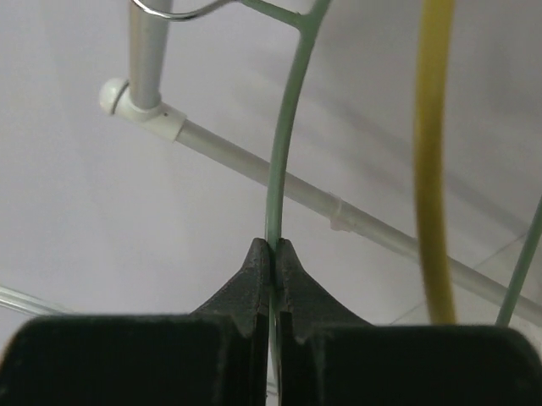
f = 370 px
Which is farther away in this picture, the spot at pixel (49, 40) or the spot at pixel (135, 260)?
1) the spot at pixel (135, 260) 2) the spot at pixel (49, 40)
1
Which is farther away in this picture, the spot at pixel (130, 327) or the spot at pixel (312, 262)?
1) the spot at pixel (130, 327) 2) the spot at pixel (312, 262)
2
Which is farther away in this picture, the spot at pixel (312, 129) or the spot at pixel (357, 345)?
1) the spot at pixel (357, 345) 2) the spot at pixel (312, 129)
2
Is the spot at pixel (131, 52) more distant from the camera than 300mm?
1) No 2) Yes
1
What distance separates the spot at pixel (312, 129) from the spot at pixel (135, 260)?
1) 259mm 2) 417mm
2
